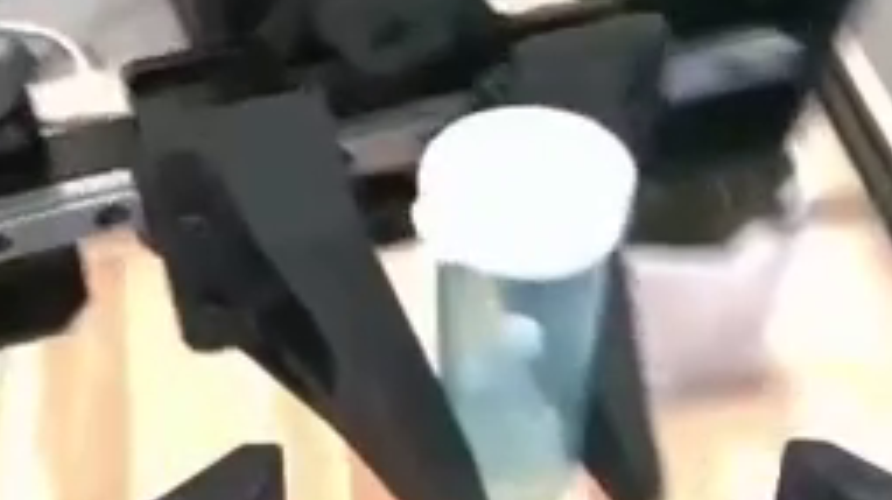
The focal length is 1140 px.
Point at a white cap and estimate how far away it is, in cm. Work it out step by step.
Position in the image: (522, 211)
Edges: (418, 192), (634, 192)
Span in the image = 634 − 418 = 216 px
Physical span ≈ 2.8 cm
Depth = focal length × physical span ÷ span in the image = 1140 × 2.8 ÷ 216 = 14.8 cm
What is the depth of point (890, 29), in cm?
216.8
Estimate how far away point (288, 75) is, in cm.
20.1
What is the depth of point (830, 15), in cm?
21.6
